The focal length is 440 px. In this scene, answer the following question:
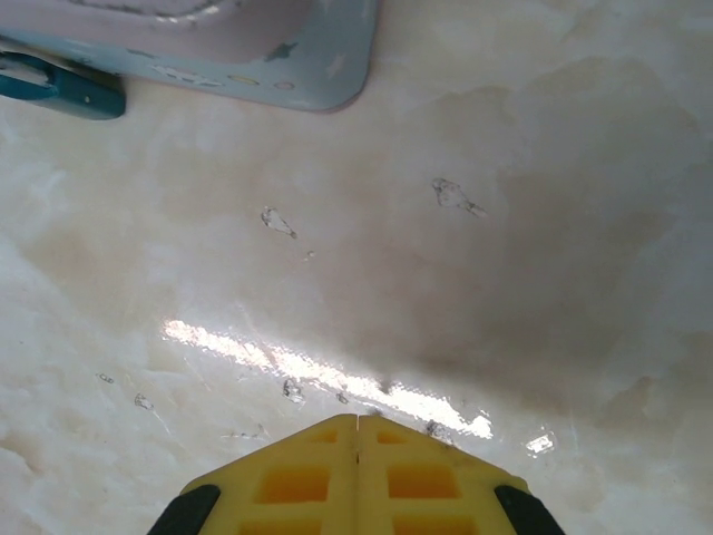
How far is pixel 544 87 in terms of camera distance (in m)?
0.113

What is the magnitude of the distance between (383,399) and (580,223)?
0.076 meters

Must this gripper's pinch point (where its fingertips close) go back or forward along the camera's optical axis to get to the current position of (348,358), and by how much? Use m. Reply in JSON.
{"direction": "forward", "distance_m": 0.042}

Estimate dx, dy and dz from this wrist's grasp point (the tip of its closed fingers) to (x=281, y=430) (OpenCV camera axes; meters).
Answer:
(-0.026, 0.017, 0.051)

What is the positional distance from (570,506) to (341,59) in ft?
0.459

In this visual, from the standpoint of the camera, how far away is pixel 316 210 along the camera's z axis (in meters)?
0.130

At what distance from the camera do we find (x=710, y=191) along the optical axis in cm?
11.0

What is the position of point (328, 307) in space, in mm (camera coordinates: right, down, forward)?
(-9, 11, 134)

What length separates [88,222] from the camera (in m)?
0.144

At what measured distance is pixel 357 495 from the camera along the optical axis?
62 millimetres

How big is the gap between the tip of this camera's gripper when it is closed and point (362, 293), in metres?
0.048

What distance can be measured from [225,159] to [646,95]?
0.116 m

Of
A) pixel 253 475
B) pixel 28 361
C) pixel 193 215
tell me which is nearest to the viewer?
pixel 253 475

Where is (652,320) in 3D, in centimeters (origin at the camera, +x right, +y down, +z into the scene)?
(8.0, 1.3, 11.8)

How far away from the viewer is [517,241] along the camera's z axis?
0.121 meters

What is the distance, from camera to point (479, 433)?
0.132 metres

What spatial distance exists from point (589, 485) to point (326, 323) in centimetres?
9.2

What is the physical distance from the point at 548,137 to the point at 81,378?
0.562ft

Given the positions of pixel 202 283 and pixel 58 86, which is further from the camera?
pixel 202 283

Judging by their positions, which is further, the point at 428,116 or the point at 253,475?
the point at 428,116

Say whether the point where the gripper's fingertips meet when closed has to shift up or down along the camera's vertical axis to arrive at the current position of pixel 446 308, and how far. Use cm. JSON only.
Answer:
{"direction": "up", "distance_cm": 2.5}

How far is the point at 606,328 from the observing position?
0.120 m

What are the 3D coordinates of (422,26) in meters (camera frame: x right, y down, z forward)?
(0.018, -0.066, 0.116)

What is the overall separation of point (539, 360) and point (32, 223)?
0.170 m

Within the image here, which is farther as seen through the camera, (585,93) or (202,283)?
(202,283)

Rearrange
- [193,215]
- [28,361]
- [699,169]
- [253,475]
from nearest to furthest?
1. [253,475]
2. [699,169]
3. [193,215]
4. [28,361]

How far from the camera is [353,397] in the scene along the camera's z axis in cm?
13.7
